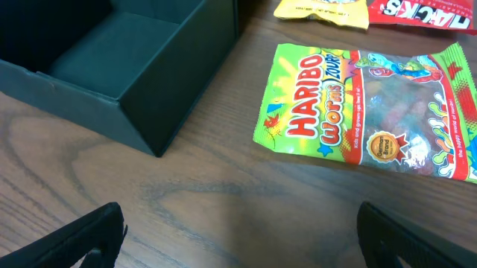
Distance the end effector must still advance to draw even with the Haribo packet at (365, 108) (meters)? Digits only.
0.128
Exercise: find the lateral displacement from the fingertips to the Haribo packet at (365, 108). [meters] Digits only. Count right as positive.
0.111
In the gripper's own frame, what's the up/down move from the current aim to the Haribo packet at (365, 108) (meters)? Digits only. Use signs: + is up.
0.004
